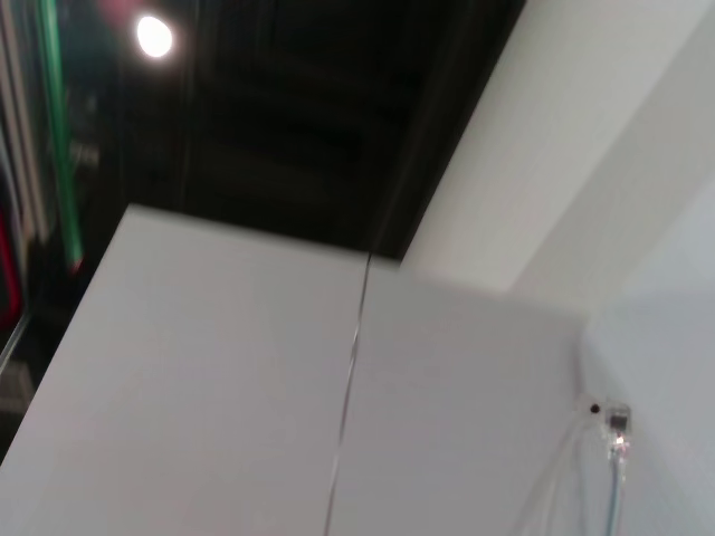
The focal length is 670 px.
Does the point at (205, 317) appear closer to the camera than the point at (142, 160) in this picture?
Yes
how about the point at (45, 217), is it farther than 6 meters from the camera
No
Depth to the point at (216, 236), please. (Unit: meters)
1.06
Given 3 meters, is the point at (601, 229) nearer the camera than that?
Yes
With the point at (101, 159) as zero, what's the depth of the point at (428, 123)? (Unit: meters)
-1.51
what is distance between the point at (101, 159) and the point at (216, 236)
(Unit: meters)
3.24
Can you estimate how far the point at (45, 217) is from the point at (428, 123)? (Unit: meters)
2.34
